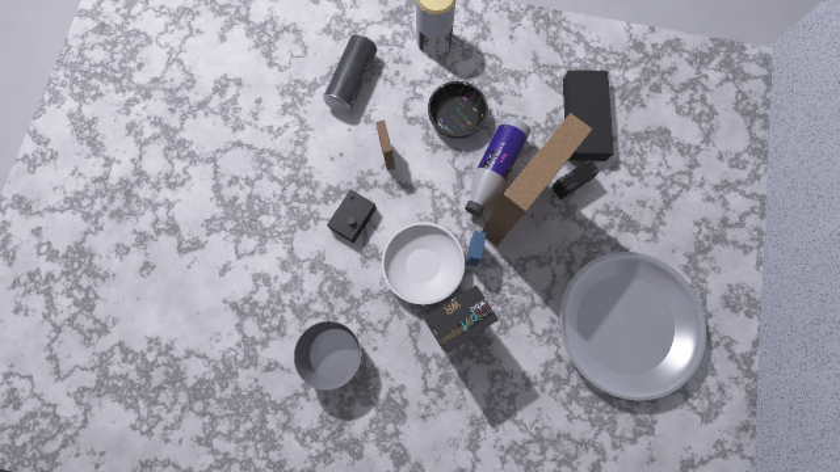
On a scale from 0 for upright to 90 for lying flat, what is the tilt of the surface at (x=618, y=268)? ~57°.
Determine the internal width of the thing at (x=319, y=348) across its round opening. ~9.8 cm.
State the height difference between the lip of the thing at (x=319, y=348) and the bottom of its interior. ~5.7 cm.
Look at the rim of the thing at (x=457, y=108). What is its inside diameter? ~9.7 cm.
